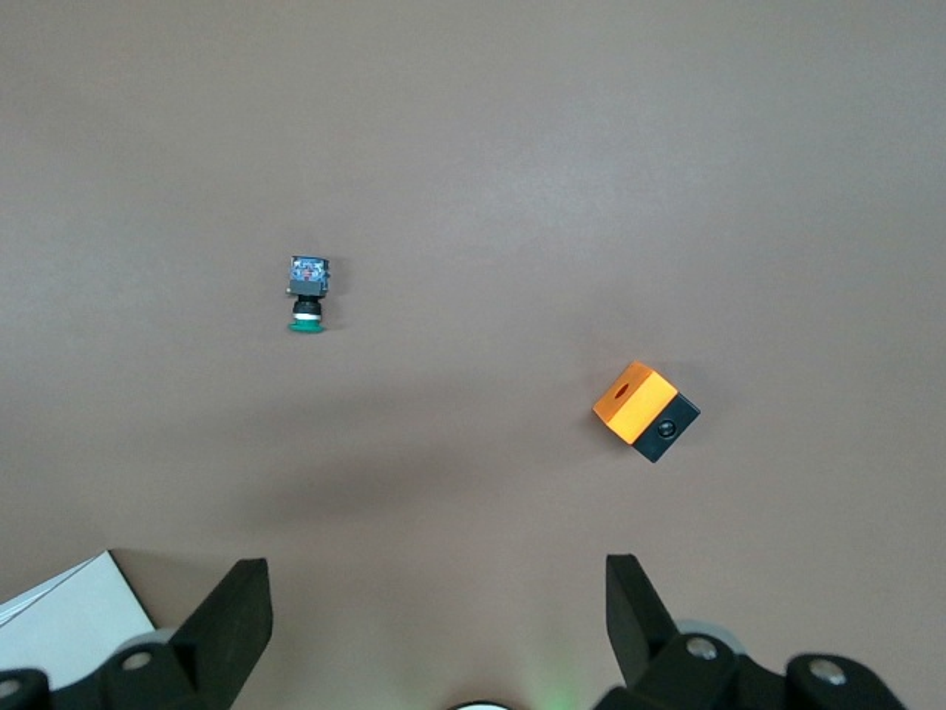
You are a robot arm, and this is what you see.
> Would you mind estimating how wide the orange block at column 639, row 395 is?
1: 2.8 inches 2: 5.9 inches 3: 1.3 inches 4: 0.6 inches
1
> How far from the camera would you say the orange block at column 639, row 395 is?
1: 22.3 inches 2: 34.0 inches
1
